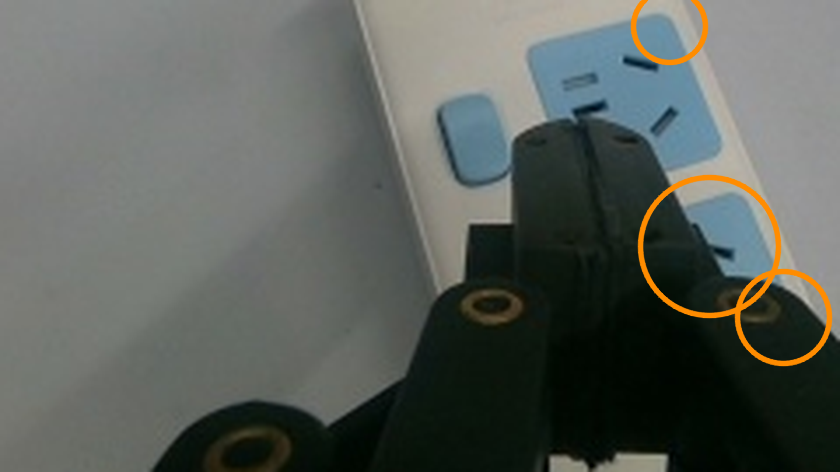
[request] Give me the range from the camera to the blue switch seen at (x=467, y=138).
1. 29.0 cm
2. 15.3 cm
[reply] 2
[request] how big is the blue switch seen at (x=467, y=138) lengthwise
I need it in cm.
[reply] 1.9 cm
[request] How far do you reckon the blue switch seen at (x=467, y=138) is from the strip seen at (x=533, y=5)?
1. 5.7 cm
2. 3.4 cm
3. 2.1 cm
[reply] 2
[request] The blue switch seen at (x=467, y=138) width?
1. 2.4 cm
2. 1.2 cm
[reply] 2
